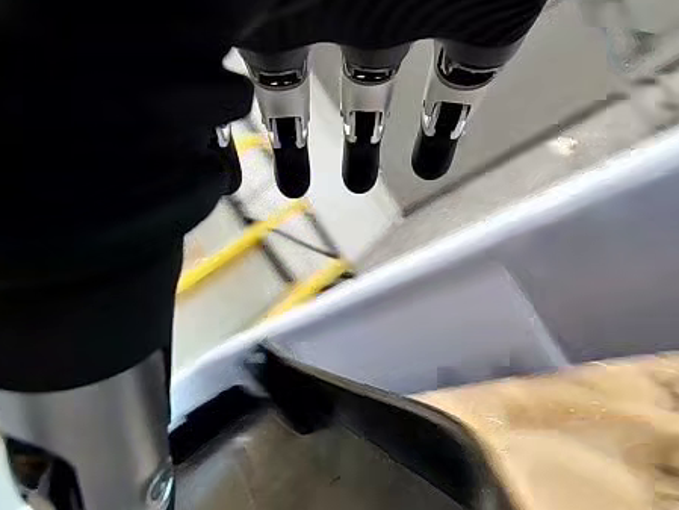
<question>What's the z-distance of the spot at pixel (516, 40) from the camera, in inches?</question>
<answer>Roughly 3.7 inches.</answer>
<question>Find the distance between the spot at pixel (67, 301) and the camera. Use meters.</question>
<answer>Maybe 0.057 meters.</answer>
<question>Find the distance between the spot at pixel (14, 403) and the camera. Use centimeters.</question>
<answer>Approximately 6.3 centimeters.</answer>
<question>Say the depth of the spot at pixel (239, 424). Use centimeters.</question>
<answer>16.8 centimeters from the camera.</answer>
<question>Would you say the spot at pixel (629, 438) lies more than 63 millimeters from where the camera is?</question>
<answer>Yes.</answer>
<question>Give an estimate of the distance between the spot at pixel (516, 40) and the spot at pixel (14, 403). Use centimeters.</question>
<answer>Looks like 10.4 centimeters.</answer>
